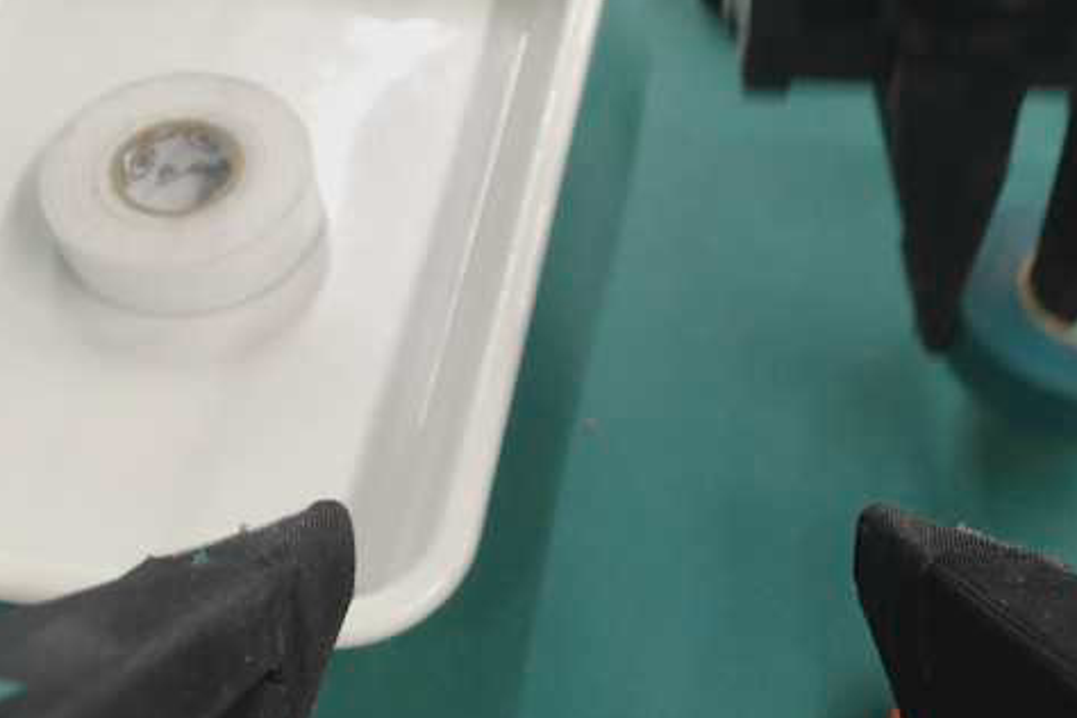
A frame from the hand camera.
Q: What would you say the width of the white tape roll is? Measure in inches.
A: 2.9
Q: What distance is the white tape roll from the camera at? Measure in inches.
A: 16.1
